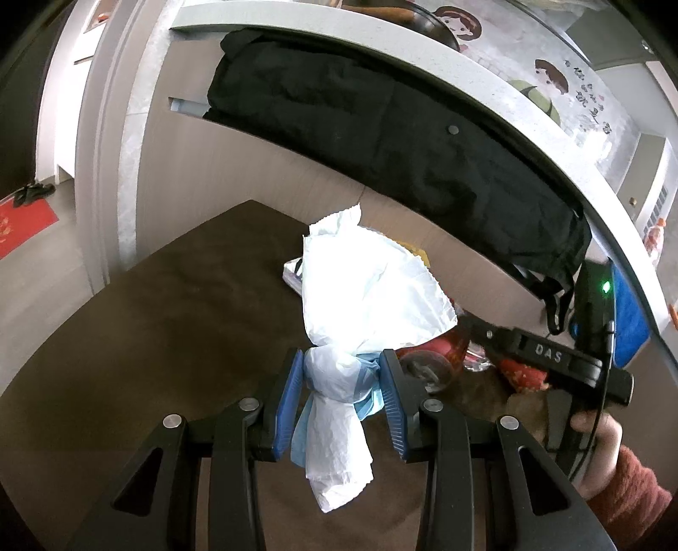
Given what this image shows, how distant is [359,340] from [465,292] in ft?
1.106

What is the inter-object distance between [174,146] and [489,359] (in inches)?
25.51

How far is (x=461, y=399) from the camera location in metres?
0.242

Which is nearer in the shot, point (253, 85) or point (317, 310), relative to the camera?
point (317, 310)

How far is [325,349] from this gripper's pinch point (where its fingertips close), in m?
0.018

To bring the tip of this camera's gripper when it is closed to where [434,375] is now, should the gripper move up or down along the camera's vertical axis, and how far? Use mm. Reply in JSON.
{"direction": "down", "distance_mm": 35}

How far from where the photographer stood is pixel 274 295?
0.253 metres

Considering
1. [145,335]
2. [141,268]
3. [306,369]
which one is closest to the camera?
[306,369]

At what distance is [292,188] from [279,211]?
0.137 feet

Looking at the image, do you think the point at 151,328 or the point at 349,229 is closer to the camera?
the point at 349,229

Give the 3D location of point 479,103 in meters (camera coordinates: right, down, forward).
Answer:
(0.179, -0.235, 0.238)

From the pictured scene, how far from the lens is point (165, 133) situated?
1.202 feet

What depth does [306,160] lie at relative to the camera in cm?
35.2

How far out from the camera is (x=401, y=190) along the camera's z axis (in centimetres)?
32.8

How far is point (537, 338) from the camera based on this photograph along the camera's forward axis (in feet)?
0.470

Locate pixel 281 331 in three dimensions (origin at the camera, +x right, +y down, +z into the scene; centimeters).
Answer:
(-5.1, 3.9, 22.2)

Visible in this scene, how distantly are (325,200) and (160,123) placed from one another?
398mm

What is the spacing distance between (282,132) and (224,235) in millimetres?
176

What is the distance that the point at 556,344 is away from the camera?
0.134 meters

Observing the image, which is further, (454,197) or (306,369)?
(454,197)

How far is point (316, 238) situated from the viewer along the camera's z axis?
12.1cm

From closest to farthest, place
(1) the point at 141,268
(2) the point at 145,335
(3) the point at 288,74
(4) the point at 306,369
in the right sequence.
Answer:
(4) the point at 306,369
(2) the point at 145,335
(1) the point at 141,268
(3) the point at 288,74

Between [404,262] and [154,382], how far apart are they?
177mm

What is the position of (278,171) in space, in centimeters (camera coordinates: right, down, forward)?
(-9.5, -17.9, 36.9)

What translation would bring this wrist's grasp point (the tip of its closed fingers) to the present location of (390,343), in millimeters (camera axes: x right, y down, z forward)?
(24, -8, -11)

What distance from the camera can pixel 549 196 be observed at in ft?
0.901

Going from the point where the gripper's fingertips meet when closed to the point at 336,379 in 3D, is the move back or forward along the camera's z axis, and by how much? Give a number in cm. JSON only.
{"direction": "back", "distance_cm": 2.0}
